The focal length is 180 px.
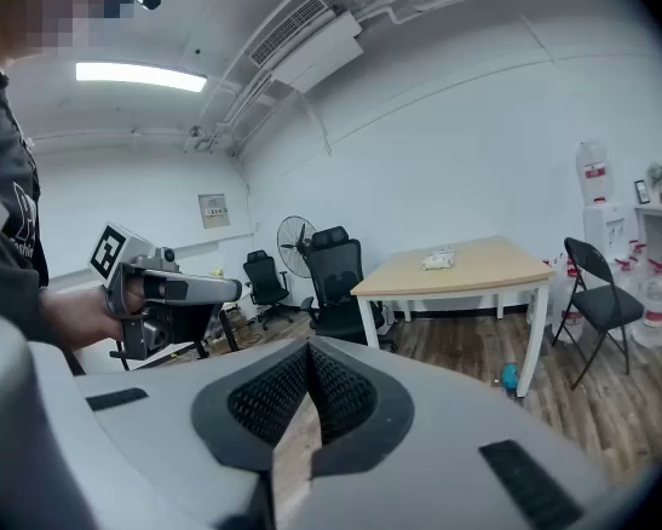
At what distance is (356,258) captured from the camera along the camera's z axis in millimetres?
1728

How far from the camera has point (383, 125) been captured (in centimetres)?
158.0

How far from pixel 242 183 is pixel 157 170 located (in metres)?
1.533

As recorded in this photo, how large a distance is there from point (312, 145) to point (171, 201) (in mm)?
2267

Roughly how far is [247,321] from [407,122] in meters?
3.471

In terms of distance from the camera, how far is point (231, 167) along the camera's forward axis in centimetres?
286.5

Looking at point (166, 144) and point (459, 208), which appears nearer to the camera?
point (459, 208)

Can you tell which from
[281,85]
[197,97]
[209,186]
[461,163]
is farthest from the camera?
[209,186]

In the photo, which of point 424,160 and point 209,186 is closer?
point 424,160

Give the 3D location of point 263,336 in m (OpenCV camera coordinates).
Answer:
(-0.938, 1.036, 2.401)

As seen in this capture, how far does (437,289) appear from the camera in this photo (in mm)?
810

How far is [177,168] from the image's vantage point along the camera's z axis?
2077 millimetres

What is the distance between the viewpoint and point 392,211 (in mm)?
1806

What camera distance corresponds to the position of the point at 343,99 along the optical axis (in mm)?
1698

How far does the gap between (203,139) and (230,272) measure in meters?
2.320

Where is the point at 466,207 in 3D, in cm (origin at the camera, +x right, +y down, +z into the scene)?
(122.4, -48.6, 141.0)

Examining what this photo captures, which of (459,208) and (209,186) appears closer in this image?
(459,208)

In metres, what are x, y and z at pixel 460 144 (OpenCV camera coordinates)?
(1.186, -1.034, 1.266)

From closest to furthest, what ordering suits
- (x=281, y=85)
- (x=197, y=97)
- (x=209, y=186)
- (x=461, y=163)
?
(x=461, y=163) < (x=197, y=97) < (x=281, y=85) < (x=209, y=186)

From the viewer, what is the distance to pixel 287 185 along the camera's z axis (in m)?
2.514

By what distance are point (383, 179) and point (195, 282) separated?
1970 mm

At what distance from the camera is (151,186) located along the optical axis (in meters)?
1.787

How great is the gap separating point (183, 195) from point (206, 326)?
3139mm
